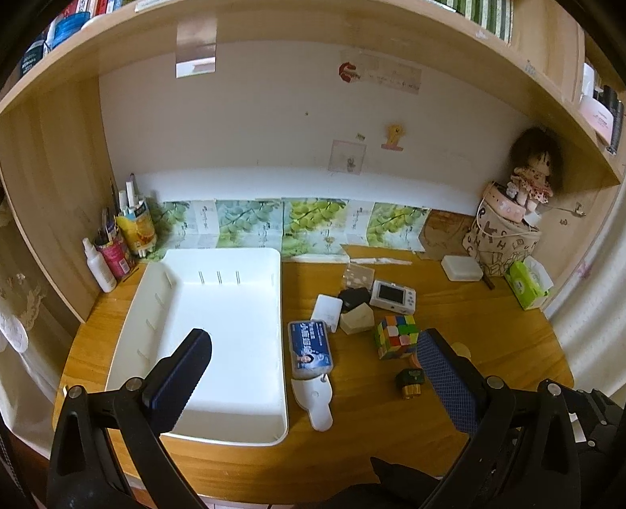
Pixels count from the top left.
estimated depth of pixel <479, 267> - 21 inches.
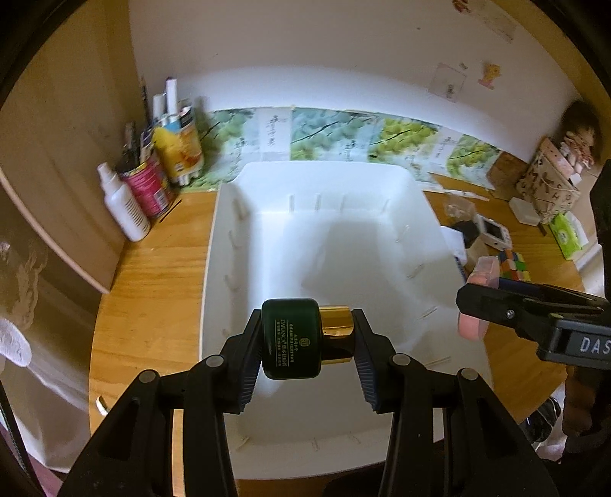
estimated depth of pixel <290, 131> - 15 inches.
